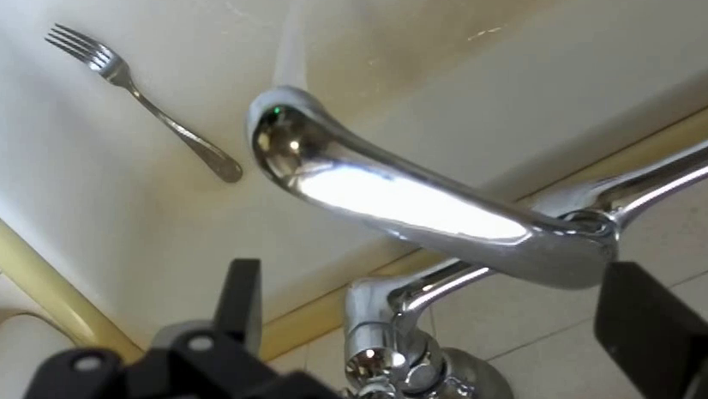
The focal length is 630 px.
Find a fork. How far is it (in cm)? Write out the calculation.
Position in the image: (65, 39)
Opposite edges: (54, 25), (242, 174)
Size in the image = √((242 - 54)² + (174 - 25)²) = 240 px
Actual size ≈ 21.4 cm
Distance from the camera = focal length · actual size / size in the image = 630 · 21.4 / 240 = 56.2 cm
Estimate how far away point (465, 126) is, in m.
0.496
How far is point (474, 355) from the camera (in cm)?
38.4
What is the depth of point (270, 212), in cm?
58.8
